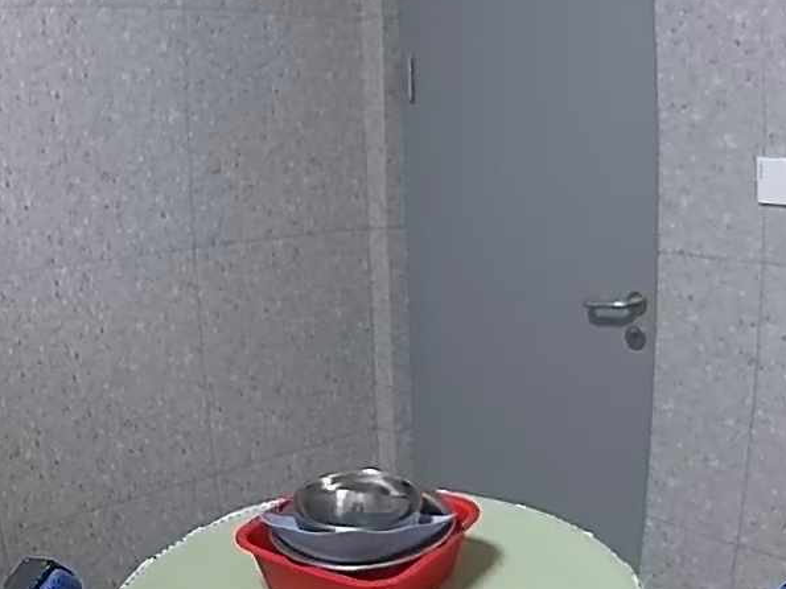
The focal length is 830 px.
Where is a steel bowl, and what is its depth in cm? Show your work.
Location: (357, 495)
Edges: (292, 498), (422, 498)
Span in pixels = 422 - 292 = 130 px
Physical span ≈ 14.6 cm
Distance = focal length × physical span / span in pixels = 830 × 14.6 / 130 = 93.2 cm
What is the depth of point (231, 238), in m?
2.036
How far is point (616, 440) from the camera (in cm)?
190.0
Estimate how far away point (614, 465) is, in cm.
191.1
